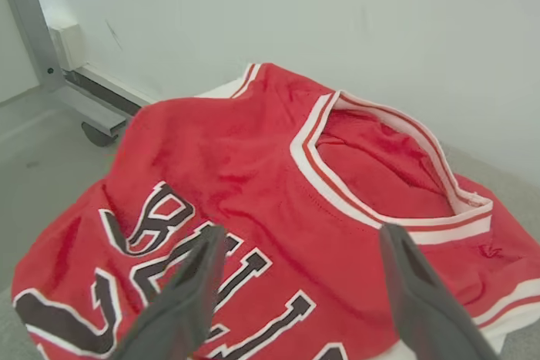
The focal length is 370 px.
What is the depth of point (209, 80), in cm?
62.6
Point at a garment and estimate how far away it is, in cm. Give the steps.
Location: (234, 160)
Edge pixels: (31, 248), (507, 212)
Apparent size = √((507 - 31)² + (248 - 212)²) = 477 px
Real size ≈ 28.9 cm
Depth = focal length × real size / apparent size = 370 × 28.9 / 477 = 22.4 cm
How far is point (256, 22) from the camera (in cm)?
52.1
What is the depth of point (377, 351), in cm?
17.9
